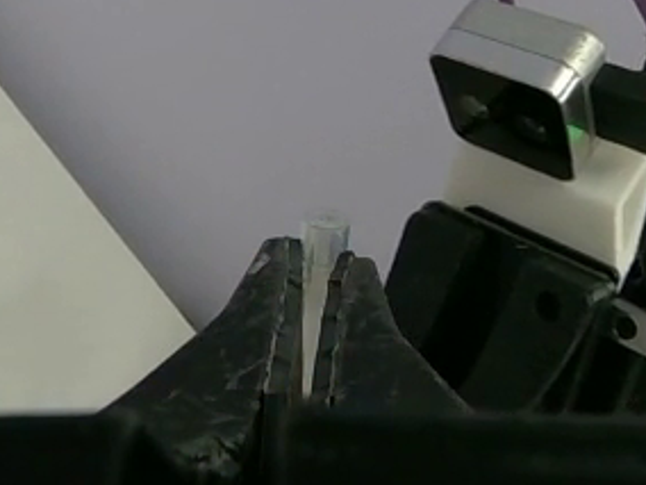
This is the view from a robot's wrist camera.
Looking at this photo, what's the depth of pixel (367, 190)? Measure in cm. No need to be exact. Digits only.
80
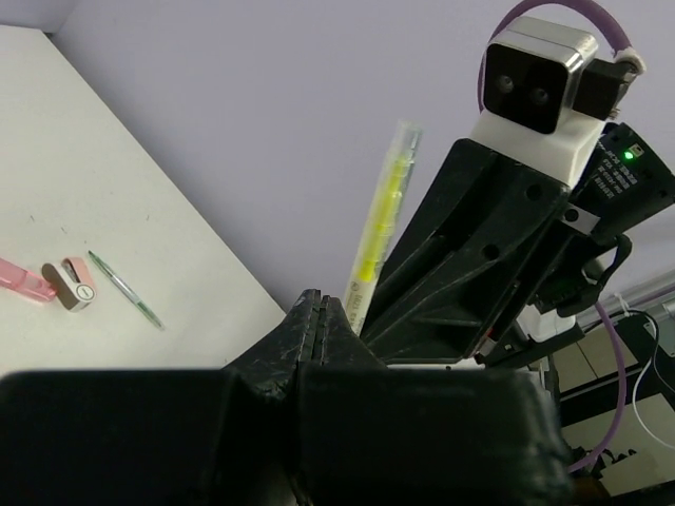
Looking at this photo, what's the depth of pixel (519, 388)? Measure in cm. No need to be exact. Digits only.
3
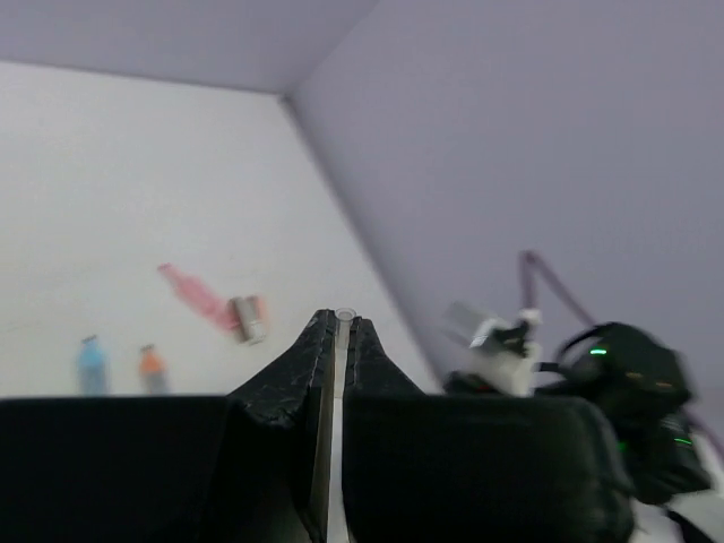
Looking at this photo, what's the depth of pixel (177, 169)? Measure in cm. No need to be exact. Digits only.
62
